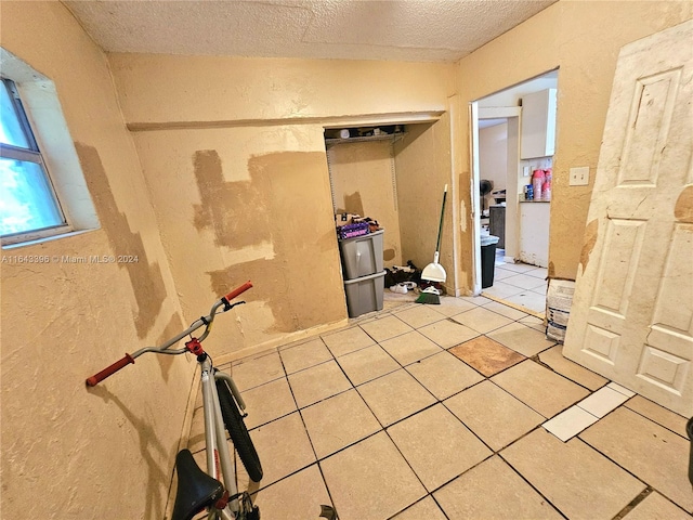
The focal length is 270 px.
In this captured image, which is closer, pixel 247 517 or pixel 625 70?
pixel 247 517

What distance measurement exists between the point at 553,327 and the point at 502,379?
69cm

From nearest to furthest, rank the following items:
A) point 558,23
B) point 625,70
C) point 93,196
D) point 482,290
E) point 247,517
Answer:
1. point 247,517
2. point 93,196
3. point 625,70
4. point 558,23
5. point 482,290

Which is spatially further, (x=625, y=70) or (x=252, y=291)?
(x=252, y=291)

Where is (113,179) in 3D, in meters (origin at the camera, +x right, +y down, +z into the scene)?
(-1.25, -0.43, 1.43)

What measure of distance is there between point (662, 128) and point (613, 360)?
130 cm

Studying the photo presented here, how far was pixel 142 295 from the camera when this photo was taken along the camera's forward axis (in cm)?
146

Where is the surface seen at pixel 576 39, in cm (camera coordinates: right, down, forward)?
(145, -139, 168)

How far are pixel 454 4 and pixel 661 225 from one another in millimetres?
1720

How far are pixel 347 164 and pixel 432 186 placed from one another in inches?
43.1

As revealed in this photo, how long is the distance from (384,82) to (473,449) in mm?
2710

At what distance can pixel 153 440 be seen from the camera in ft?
3.95

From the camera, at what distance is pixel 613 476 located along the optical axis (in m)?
1.15

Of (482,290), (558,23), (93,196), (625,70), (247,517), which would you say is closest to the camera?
(247,517)

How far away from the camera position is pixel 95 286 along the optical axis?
3.47ft

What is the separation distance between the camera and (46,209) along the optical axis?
1.07 metres

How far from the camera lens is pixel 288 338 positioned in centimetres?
249

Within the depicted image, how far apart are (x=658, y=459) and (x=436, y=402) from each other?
951 mm

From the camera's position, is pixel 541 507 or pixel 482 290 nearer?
pixel 541 507

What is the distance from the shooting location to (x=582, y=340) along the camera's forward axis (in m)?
1.77

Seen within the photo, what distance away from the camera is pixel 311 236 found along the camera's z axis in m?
2.42

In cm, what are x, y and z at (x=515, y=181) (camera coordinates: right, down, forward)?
(230, -106, 361)

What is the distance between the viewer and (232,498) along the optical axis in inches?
36.4
